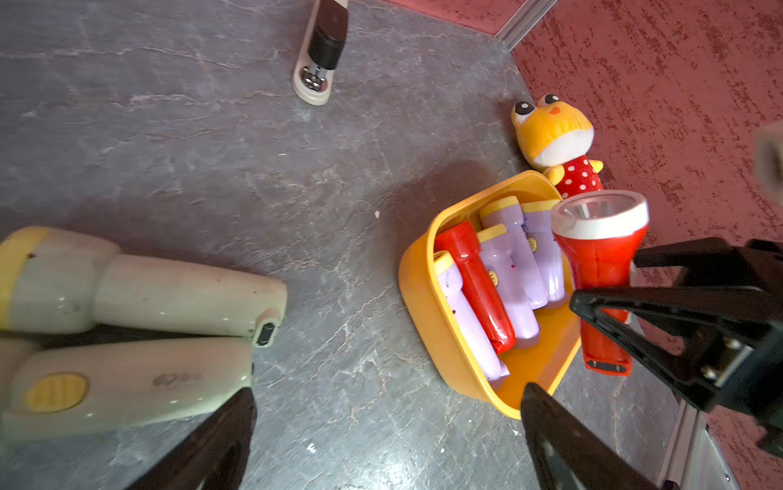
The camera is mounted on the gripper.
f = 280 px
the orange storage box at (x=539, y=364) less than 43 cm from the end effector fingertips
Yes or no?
yes
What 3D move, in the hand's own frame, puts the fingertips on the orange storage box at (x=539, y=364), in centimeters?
right by 13.9, down by 11.9 and forward by 11.6
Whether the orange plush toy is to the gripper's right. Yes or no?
yes
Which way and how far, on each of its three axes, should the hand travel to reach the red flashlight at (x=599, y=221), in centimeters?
right by 12.3, up by 2.6 and forward by 8.5
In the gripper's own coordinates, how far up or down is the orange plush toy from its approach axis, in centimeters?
up by 4.4
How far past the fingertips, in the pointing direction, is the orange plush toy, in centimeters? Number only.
35.4
